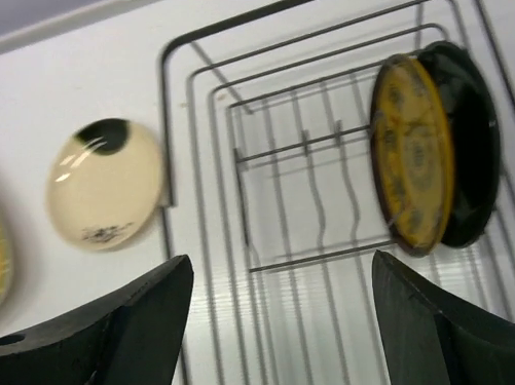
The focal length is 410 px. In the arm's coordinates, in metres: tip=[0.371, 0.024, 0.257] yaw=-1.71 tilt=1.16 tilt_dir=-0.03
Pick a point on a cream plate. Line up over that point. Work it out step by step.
Cream plate: pixel (105, 181)
Going straight down, the gripper lands at: (357, 295)
Offset right in the picture ≈ -0.280 m
Offset up in the picture ≈ 0.135 m
Picture right, in the arm's axes = (cos(yaw), sin(yaw)) = (cos(-1.71), sin(-1.71)) = (-0.139, -0.990)
Picture up, in the arm's axes = (-sin(yaw), cos(yaw)) = (0.990, -0.139)
Move = offset right · picture right + offset up · picture up = -0.280 · (-0.139, -0.990) + 0.135 · (0.990, -0.139) = (0.173, 0.258) m
Goal = tip + move = (0.371, 0.024) + (0.173, 0.258) = (0.544, 0.282) m
Distance to move = √(0.173² + 0.258²) = 0.311 m
Lined up already (within 0.02 m)? 0.311 ≥ 0.02, so no
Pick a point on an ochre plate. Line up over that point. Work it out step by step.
Ochre plate: pixel (411, 139)
Going straight down, the gripper lands at: (357, 295)
Offset right in the picture ≈ 0.056 m
Offset up in the picture ≈ 0.112 m
Picture right, in the arm's axes = (cos(yaw), sin(yaw)) = (cos(-1.71), sin(-1.71)) = (-0.139, -0.990)
Picture up, in the arm's axes = (-sin(yaw), cos(yaw)) = (0.990, -0.139)
Move = offset right · picture right + offset up · picture up = 0.056 · (-0.139, -0.990) + 0.112 · (0.990, -0.139) = (0.103, -0.071) m
Goal = tip + move = (0.371, 0.024) + (0.103, -0.071) = (0.474, -0.047) m
Distance to move = √(0.103² + (-0.071)²) = 0.125 m
Lined up already (within 0.02 m)? 0.125 ≥ 0.02, so no
